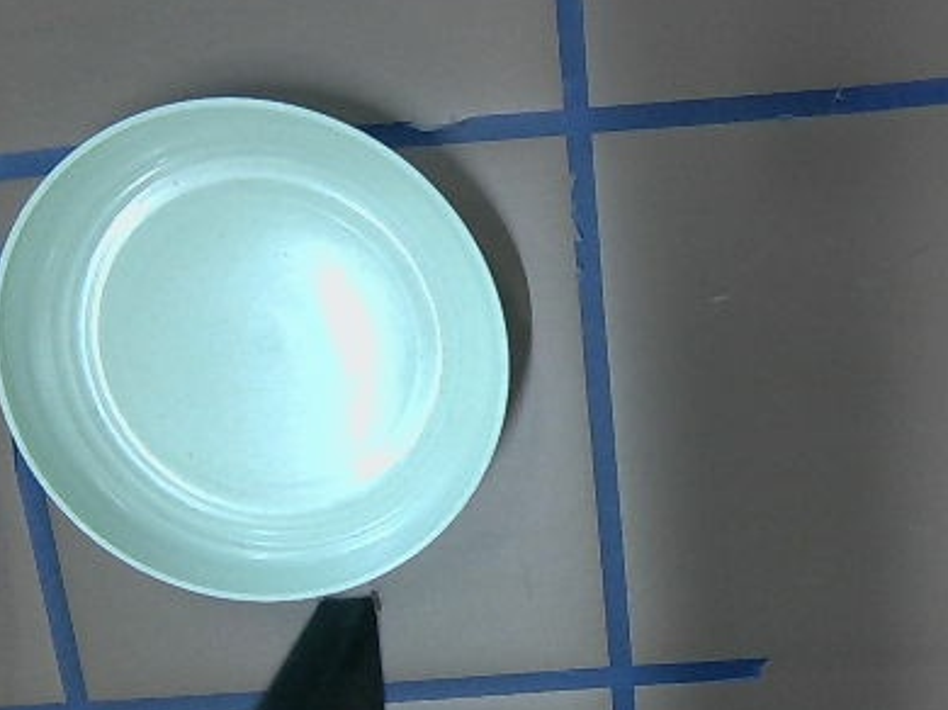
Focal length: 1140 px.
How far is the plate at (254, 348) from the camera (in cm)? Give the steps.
True span ≈ 19.6 cm
Edge pixels: (249, 100), (249, 599)
Span in pixels = 599 - 100 = 499 px
Depth = focal length · true span / span in pixels = 1140 · 19.6 / 499 = 44.8 cm
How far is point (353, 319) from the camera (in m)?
0.45
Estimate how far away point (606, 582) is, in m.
0.48
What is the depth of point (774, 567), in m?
0.48
